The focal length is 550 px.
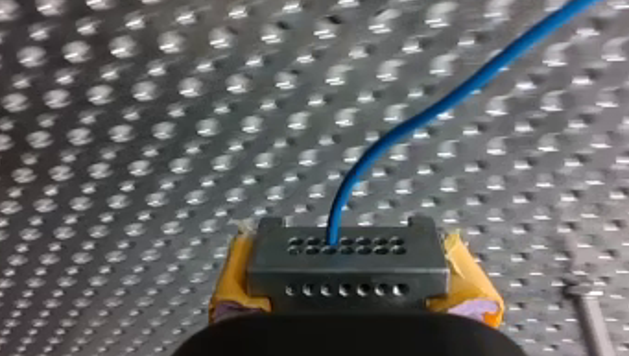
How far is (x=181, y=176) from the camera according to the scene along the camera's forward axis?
25.7cm

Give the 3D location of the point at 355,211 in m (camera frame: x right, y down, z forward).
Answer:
(0.019, 0.016, 0.258)

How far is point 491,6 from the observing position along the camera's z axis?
186 mm

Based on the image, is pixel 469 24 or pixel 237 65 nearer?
pixel 469 24

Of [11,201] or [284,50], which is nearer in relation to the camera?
[284,50]

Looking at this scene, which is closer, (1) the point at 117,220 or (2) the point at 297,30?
(2) the point at 297,30

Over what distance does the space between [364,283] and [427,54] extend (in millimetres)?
117

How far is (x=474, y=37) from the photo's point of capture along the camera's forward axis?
194 millimetres

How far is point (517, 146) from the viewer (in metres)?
0.222

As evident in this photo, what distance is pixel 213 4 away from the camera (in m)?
0.199

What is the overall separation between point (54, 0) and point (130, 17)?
0.027 metres

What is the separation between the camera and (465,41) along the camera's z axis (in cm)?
19.5

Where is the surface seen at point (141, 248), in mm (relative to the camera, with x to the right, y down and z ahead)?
(-91, 37, 296)

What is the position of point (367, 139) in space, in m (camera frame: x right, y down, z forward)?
(0.022, -0.016, 0.228)

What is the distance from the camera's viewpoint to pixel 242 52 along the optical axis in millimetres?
210

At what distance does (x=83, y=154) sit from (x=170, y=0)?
0.303 ft

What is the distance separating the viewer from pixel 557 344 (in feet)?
1.011

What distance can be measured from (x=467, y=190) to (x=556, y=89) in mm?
58

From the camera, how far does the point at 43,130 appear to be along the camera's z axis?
0.814 ft

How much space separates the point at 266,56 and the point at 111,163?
0.096 metres

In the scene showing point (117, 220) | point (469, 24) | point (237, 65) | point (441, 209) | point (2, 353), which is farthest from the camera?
point (2, 353)

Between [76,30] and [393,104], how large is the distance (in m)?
0.123

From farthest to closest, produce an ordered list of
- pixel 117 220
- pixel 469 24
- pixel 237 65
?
1. pixel 117 220
2. pixel 237 65
3. pixel 469 24
